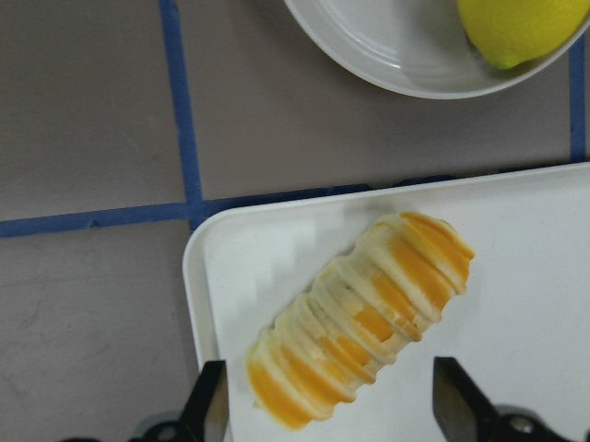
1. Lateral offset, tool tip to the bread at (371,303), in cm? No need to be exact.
right by 3
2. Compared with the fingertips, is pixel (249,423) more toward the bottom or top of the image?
Bottom.
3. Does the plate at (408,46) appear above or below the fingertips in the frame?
Above.
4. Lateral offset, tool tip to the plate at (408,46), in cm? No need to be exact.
right by 5
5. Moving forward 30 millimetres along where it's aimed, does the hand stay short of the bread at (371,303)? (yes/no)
Yes.
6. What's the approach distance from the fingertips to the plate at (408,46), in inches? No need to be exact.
4
